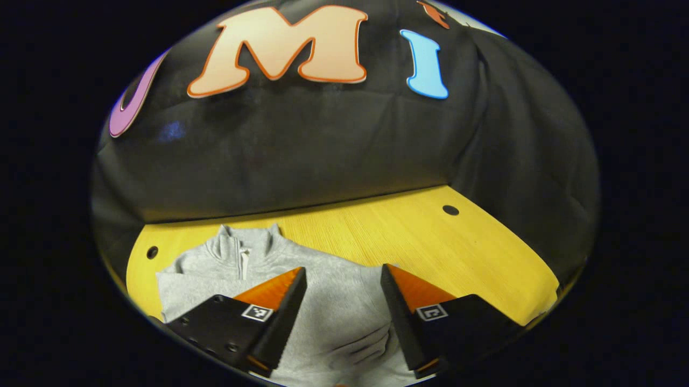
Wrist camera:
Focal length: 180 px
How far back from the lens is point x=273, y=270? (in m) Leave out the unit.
0.264
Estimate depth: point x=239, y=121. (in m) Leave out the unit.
0.257
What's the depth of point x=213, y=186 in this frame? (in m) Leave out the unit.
0.302
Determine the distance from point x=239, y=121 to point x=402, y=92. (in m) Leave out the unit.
0.355
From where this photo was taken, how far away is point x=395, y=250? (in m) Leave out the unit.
0.324
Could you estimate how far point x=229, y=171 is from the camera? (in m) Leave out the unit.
0.306
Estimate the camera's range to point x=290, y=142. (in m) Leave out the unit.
0.331
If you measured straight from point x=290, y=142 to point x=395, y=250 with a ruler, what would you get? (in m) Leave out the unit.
0.332
